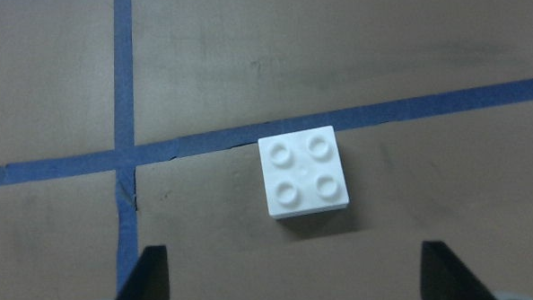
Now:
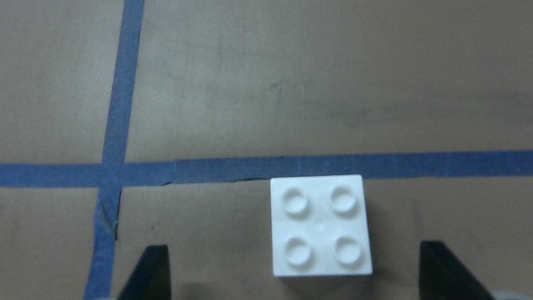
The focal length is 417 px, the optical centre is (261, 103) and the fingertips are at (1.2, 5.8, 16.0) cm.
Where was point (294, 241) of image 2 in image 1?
[283, 186]
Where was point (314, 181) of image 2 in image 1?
[294, 136]
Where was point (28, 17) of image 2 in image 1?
[31, 34]
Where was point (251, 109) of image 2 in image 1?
[236, 86]
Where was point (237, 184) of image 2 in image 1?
[232, 150]
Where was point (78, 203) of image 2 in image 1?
[100, 184]
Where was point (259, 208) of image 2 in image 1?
[253, 167]
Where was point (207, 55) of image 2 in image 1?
[193, 45]
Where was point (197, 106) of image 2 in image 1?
[190, 90]
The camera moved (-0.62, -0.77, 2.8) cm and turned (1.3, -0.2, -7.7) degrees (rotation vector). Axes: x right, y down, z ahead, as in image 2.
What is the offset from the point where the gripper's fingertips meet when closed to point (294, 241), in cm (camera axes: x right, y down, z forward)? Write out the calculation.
In image 1: (283, 186)
Lens distortion: small
With the camera's turn undone = (283, 186) rotated by (-1.3, 0.2, 7.7) degrees = (273, 198)
Shift in y = 198 - 241 = -43 px
Pixels from centre = 198 - 103 = 95 px
Depth = (focal length * move down - pixels from centre * move ahead) / shift = (417 * (-0.77) - 95 * 2.8) / (-43) = (-321.09 - 266) / (-43) = -587.09 / (-43) = 13.7 cm
Right of the camera = (x - centre x) * depth / focal length = (294 - 261) * 13.7 / 417 = 1.1 cm
Down from the camera = (y - centre y) * depth / focal length = (241 - 103) * 13.7 / 417 = 4.5 cm
From the fingertips = (right, down, depth) - fingertips = (1.1, 4.5, 13.7) - (1.2, 5.8, 16.0) = (-0.1, -1.3, -2.3) cm
Between the fingers? maybe
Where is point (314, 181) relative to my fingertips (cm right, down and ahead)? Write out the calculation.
In image 1: (294, 136)
Lens distortion: small
With the camera's turn undone = (294, 136) rotated by (-1.3, 0.2, 7.7) degrees = (290, 150)
Shift in y = 150 - 181 = -31 px
Pixels from centre = 150 - 103 = 47 px
Depth = (focal length * move down - pixels from centre * move ahead) / shift = (417 * (-0.77) - 47 * 2.8) / (-31) = (-321.09 - 131.6) / (-31) = -452.69 / (-31) = 14.6 cm
Right of the camera = (x - centre x) * depth / focal length = (314 - 261) * 14.6 / 417 = 1.9 cm
Down from the camera = (y - centre y) * depth / focal length = (181 - 103) * 14.6 / 417 = 2.7 cm
From the fingertips = (right, down, depth) - fingertips = (1.9, 2.7, 14.6) - (1.2, 5.8, 16.0) = (0.7, -3.1, -1.4) cm
Between the fingers? no
